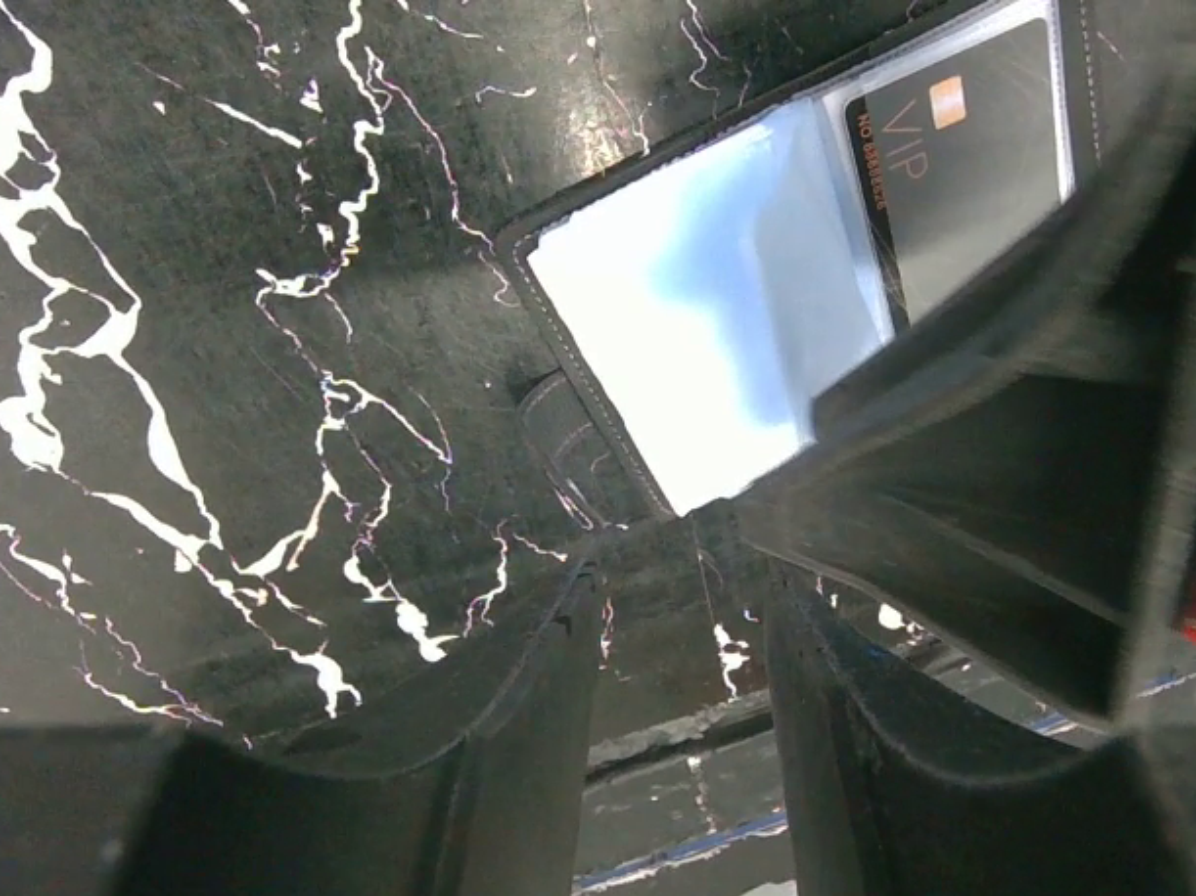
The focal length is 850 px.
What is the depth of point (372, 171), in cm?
19.0
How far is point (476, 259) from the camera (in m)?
0.21
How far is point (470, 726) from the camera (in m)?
0.08
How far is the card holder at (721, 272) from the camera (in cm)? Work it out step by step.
Actual size ≈ 15.9 cm
Edge pixels: (568, 383), (1091, 121)
Size in the image = sqrt((1091 - 568)^2 + (383 - 121)^2) = 585 px
Distance from the camera = focal length * actual size / size in the image = 850 * 15.9 / 585 = 23.1 cm
